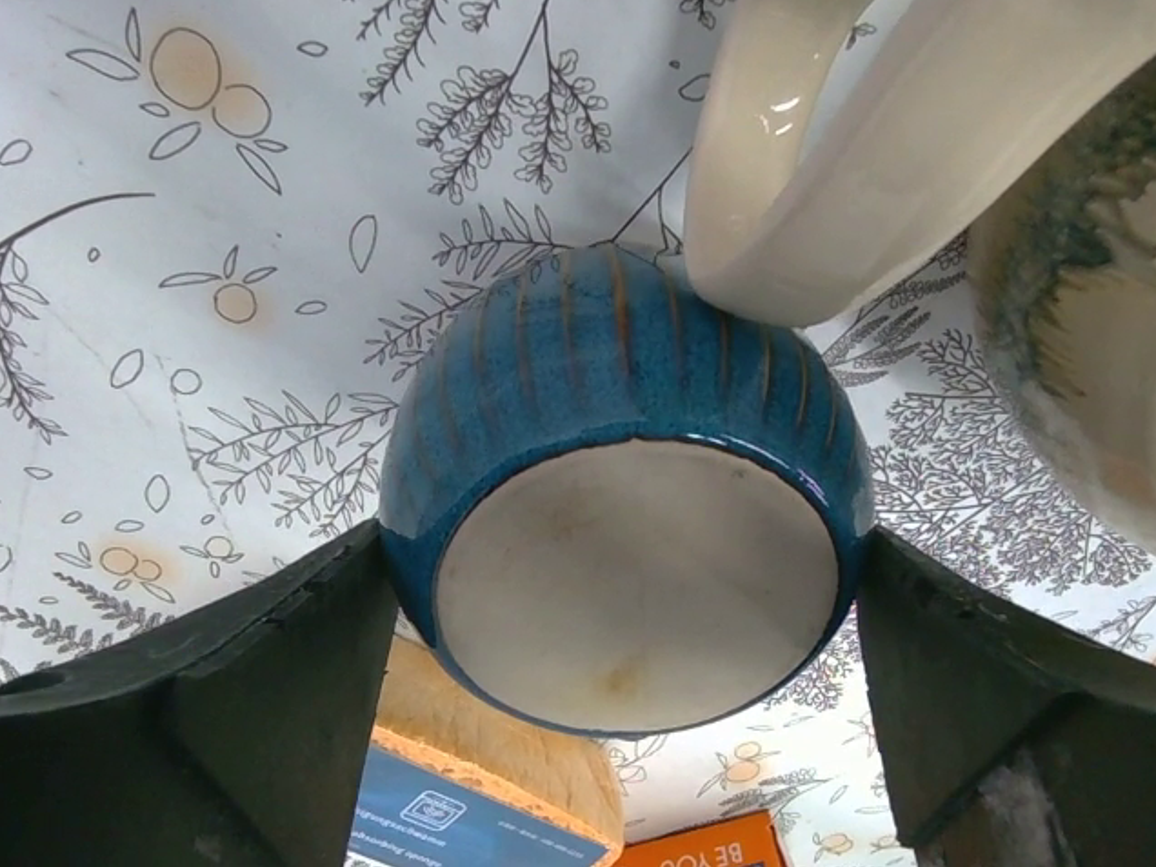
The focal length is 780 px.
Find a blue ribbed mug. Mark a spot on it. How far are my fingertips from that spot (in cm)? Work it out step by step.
Where the fingertips would meet: pixel (624, 541), depth ≈ 14.9 cm
Blue ribbed mug: pixel (629, 493), depth ≈ 10.9 cm
Forward = object depth - fingertip depth = 10.9 - 14.9 = -4.0 cm
Right of the fingertips ≈ 0.1 cm
Down from the fingertips ≈ -1.2 cm
Total distance = sqrt(forward^2 + right^2 + down^2) = sqrt((-4.0)^2 + 0.1^2 + (-1.2)^2) = 4.2 cm
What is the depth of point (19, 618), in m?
0.193
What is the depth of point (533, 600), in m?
0.120
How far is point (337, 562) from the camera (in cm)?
12.0
